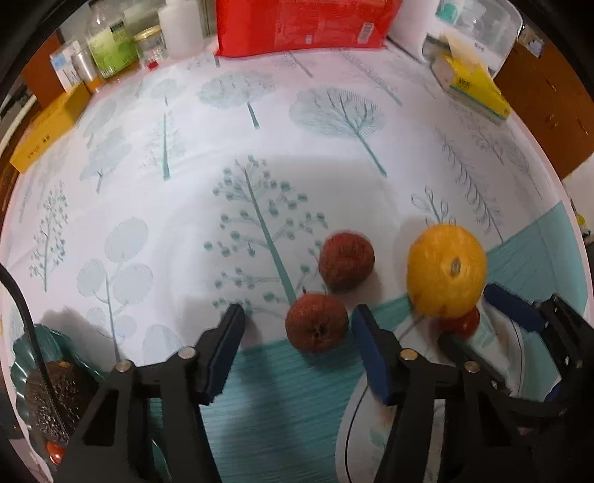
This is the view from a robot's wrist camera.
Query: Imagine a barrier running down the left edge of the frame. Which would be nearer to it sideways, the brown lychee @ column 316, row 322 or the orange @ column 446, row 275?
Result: The brown lychee.
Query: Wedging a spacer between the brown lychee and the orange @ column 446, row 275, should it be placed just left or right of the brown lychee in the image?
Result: Right.
